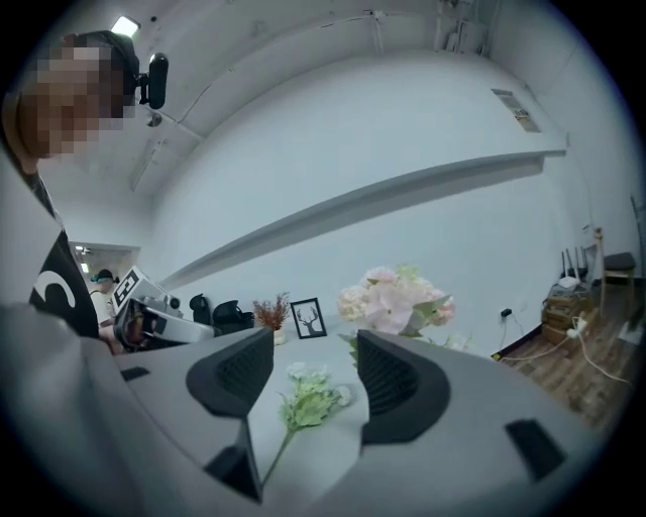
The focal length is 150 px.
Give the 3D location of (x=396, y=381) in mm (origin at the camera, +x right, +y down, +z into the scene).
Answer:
(36, 55, 52)

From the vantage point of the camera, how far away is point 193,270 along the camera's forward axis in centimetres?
149.3

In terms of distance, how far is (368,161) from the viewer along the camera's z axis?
0.802m

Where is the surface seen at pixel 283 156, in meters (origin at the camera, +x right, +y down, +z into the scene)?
(-0.239, -0.753, 0.989)

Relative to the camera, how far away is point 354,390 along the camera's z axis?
0.999 feet

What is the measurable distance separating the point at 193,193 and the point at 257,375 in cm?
199.7

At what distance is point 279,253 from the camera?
114.6 cm

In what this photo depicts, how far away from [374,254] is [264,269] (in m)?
0.829

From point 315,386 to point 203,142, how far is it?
2480 millimetres

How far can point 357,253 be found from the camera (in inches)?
37.94

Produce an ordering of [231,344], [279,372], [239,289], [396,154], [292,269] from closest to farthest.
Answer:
1. [231,344]
2. [279,372]
3. [396,154]
4. [292,269]
5. [239,289]

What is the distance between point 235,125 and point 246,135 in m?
0.332

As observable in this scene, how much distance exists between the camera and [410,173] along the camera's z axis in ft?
2.398

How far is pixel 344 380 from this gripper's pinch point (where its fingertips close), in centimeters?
39.1

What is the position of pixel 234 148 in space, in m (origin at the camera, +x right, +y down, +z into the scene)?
(-0.767, -1.037, 1.164)

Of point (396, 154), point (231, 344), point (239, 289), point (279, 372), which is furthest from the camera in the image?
point (239, 289)

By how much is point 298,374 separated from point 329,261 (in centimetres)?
77.8

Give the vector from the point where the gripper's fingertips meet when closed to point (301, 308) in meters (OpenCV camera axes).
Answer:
(-0.066, 0.202, 0.641)

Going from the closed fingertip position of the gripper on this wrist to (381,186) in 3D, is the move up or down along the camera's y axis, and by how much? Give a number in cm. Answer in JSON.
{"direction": "up", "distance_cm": 48.8}

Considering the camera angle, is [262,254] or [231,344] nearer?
[231,344]

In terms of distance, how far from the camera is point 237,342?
0.070 metres

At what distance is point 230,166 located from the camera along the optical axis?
1.164 m

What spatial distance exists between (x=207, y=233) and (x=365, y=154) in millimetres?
1430

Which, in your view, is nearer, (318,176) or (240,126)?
(318,176)

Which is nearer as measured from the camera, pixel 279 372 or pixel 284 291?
pixel 279 372

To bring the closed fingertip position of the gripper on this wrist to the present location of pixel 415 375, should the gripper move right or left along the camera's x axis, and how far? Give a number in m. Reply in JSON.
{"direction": "right", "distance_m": 0.044}

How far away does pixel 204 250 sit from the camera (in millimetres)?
1236
